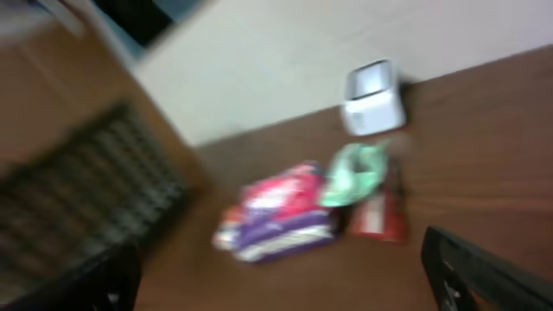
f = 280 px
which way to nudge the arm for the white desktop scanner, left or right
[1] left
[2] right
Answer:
2
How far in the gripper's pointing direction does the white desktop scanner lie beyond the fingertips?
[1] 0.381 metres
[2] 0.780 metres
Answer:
1
